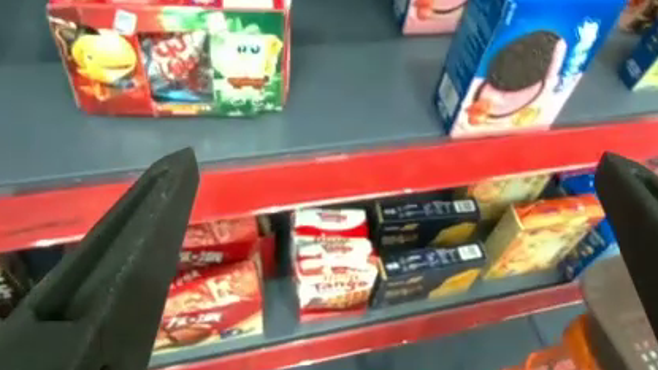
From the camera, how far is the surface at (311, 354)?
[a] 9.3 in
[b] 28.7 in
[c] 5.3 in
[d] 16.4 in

b

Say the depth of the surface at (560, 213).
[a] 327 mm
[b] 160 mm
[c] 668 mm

c

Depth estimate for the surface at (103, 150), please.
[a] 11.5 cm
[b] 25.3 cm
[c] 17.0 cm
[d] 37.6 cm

d

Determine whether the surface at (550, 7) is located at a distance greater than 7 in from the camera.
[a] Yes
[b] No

a

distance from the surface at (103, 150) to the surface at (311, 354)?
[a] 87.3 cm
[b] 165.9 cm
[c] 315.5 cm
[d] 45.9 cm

d

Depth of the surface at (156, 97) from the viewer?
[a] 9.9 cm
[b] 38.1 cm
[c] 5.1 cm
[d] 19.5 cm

b

